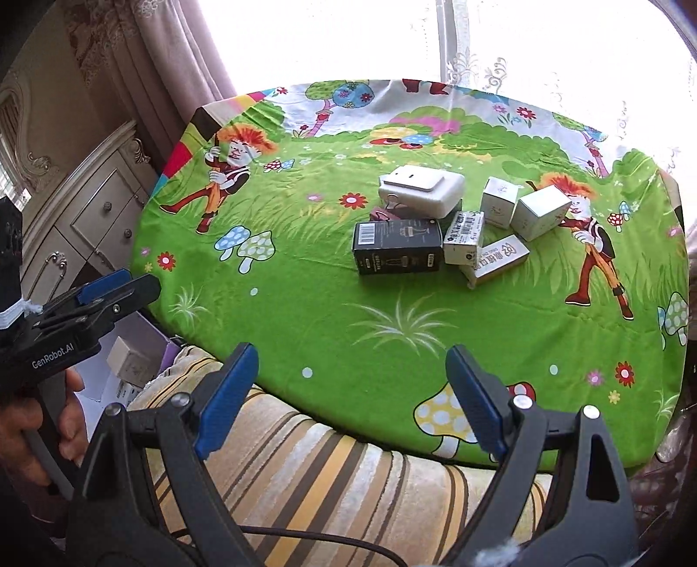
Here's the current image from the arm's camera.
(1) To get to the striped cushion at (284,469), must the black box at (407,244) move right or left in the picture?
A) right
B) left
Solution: B
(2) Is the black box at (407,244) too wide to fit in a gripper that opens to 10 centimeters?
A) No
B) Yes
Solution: A
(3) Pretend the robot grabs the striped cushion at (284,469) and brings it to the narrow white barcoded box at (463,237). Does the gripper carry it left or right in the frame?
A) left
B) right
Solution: B
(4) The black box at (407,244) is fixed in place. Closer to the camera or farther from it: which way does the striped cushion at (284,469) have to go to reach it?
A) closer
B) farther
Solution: B
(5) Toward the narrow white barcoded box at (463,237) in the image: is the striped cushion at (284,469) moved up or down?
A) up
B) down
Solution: A
